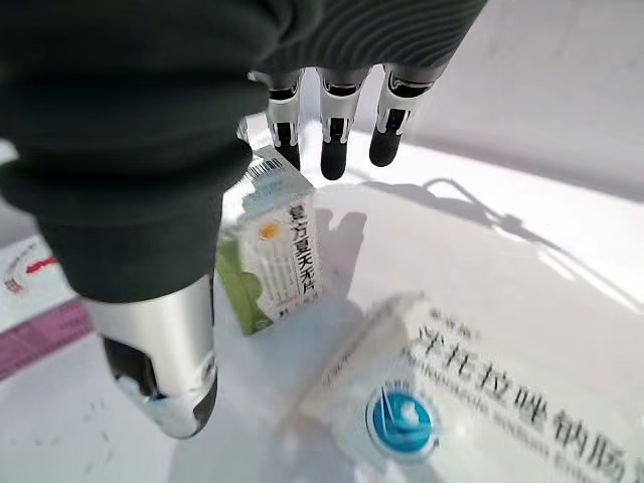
how far pixel (31,98) from pixel (92,51)
Give it in centimeters. Tell me briefly.
=> Close to 1.0 cm.
Estimate the distance from the camera to pixel (31,98). Give it in centimeters. Answer in a sentence.
=> It's roughly 3.9 cm from the lens.
Compare the depth of pixel (139,418) and pixel (92,51). Which is farther? Tell me briefly.
=> Pixel (139,418), I'd say.
